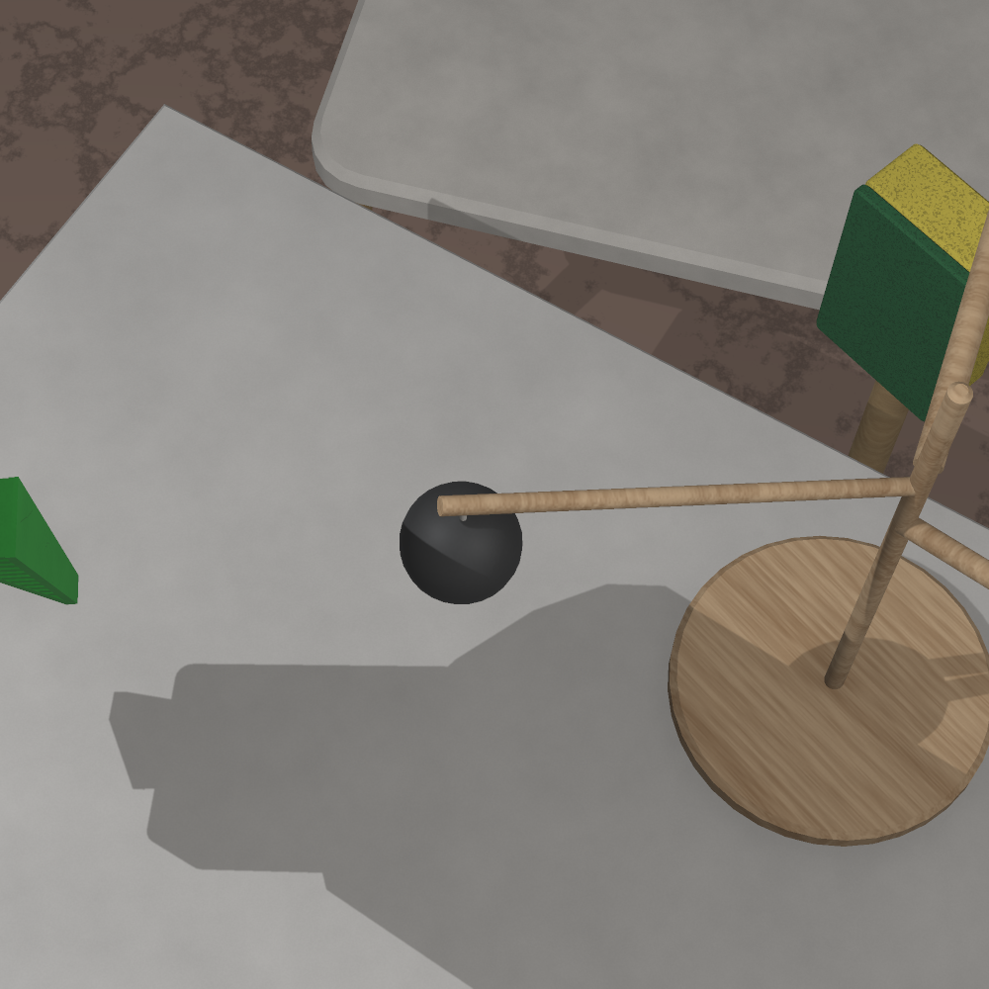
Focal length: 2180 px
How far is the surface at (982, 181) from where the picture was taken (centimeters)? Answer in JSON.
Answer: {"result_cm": 140.3}
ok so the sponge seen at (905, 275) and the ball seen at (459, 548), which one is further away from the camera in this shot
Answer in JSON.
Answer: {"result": "sponge"}
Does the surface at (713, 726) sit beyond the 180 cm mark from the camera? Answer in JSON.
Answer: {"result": false}
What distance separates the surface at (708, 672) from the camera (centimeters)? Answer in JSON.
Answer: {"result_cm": 94.5}
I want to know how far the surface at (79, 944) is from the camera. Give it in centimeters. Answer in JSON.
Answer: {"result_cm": 89.6}
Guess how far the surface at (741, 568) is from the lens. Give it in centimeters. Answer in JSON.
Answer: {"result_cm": 96.9}
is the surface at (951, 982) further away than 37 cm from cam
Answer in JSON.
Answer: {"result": true}
